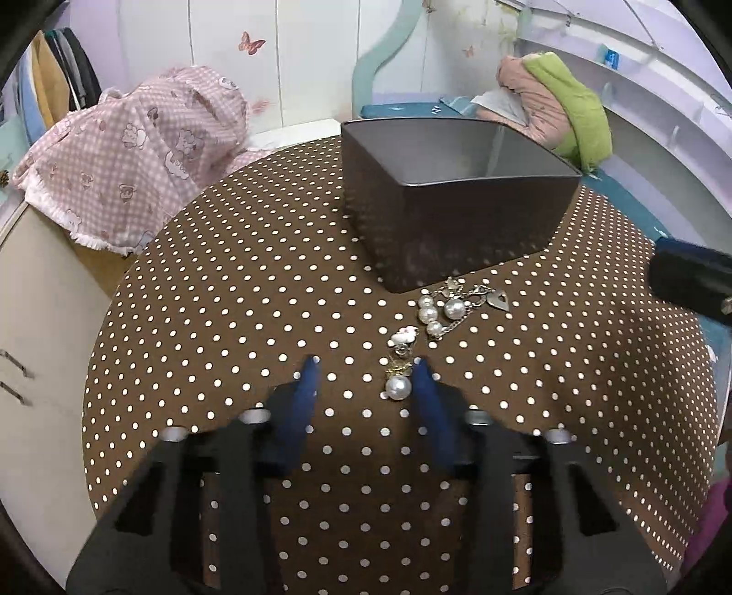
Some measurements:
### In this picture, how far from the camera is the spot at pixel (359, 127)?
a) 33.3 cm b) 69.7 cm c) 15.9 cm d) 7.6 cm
c)

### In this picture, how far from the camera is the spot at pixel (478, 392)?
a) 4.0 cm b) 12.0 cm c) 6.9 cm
b)

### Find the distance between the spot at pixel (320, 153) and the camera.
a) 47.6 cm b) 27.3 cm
b)

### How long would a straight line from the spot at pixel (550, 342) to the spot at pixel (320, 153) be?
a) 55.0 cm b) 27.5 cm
b)

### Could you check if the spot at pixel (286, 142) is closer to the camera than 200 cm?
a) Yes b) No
a)

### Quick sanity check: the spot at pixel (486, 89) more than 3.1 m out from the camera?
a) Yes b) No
b)

